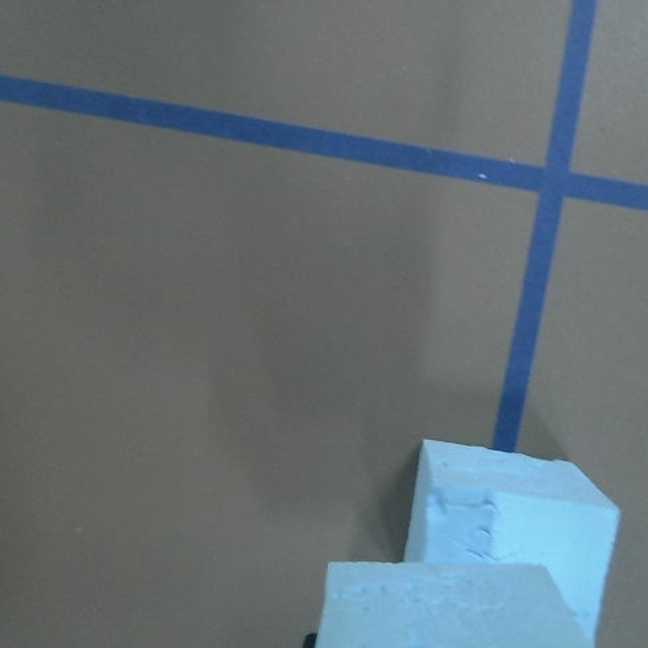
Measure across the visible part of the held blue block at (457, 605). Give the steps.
Real span ≈ 5.5 cm
Endpoints: (323, 605), (567, 605)
Span in pixels = 567 - 323 = 244 px
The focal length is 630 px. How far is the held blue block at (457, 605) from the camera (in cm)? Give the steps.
Distance from the camera = focal length * real span / span in pixels = 630 * 5.5 / 244 = 14.2 cm
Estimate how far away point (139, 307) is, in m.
0.250
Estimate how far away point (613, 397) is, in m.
0.254
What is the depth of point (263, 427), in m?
0.253
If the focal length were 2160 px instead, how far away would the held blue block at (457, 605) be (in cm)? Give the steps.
Distance from the camera = focal length * real span / span in pixels = 2160 * 5.5 / 244 = 48.7 cm
